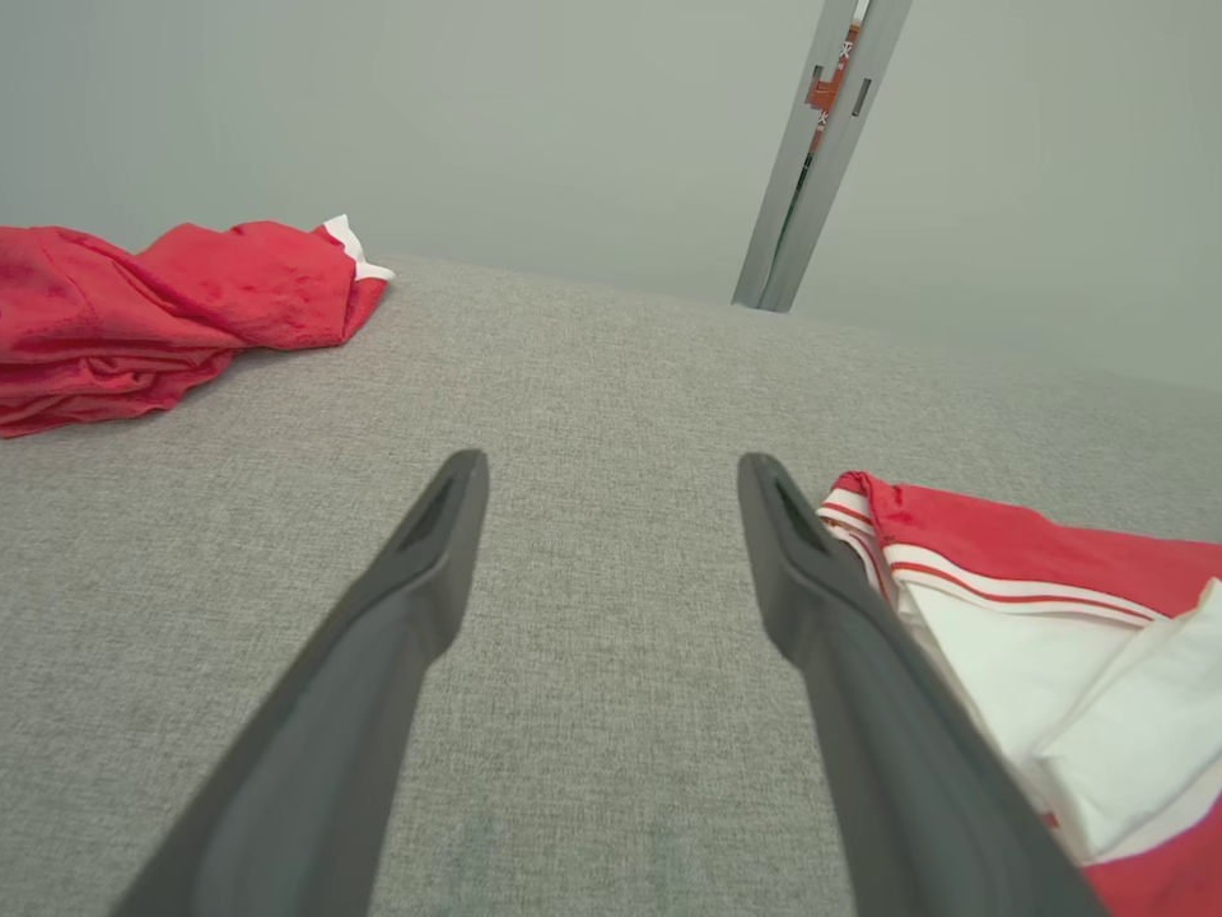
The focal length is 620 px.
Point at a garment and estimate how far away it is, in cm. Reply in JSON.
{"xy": [49, 333], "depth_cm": 21.5}
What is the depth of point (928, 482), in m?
0.295
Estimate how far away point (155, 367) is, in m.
0.249
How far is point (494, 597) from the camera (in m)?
0.210
